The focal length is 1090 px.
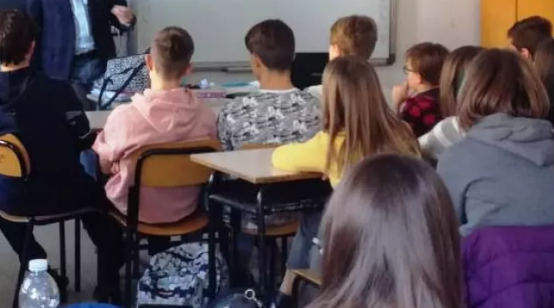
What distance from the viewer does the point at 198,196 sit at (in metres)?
4.26

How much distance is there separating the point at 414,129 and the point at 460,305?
2687 mm

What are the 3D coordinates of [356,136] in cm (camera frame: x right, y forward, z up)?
(24, 332, 5)

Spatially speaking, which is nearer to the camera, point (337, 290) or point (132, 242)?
point (337, 290)

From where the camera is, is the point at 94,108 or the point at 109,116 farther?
the point at 94,108

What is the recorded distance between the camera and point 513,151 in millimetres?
2779

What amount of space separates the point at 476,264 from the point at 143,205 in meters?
1.84

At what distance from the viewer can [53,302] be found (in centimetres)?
242

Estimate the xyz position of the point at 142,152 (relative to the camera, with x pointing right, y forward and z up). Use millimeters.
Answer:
(-490, 3964, 6)

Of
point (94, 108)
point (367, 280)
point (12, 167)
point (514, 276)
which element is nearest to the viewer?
point (367, 280)

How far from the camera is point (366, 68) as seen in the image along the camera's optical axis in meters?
3.35

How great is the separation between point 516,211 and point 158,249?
213cm

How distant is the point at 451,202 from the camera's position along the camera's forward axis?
157 cm

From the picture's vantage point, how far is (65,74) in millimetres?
5767

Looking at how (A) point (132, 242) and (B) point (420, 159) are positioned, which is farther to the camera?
(A) point (132, 242)

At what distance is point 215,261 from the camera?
3.96 metres

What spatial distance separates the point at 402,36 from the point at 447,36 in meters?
0.35

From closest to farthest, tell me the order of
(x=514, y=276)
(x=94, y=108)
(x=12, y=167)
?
(x=514, y=276) → (x=12, y=167) → (x=94, y=108)

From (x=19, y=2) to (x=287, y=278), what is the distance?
3.13 m

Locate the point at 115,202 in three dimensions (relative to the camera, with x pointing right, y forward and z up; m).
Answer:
(-0.63, 4.23, -0.19)

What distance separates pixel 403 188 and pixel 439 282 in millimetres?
138

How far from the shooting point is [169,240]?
15.0 feet

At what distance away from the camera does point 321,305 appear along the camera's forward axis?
4.93ft
